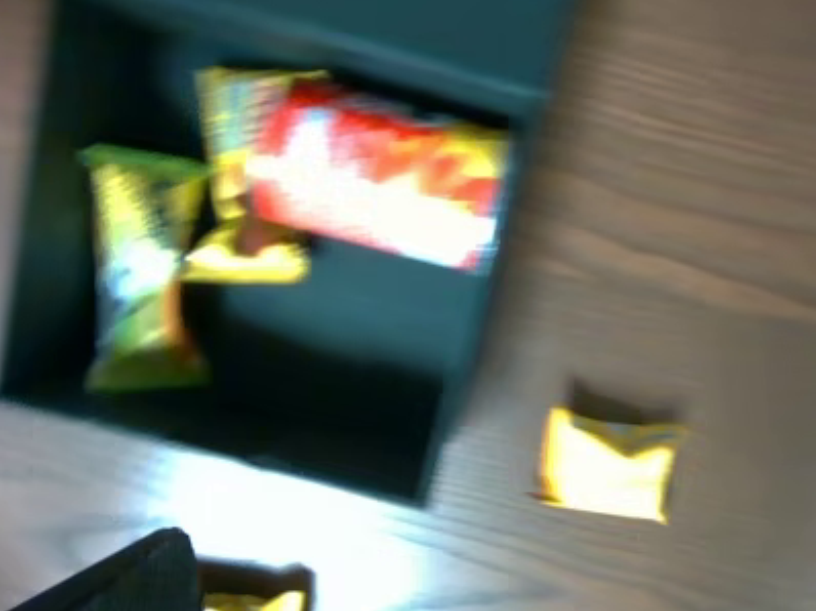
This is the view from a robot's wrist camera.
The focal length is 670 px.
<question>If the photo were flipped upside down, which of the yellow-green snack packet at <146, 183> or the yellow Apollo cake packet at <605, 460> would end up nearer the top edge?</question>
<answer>the yellow Apollo cake packet</answer>
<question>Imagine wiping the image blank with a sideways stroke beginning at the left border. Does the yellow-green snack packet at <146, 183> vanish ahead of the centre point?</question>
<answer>yes</answer>
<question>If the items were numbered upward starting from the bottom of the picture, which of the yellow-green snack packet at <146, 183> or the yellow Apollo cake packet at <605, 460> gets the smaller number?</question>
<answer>the yellow Apollo cake packet</answer>
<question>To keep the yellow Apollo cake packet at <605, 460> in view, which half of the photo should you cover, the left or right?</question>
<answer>left</answer>
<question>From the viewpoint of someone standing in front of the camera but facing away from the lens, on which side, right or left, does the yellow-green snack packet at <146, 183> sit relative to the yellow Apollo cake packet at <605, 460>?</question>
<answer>left</answer>
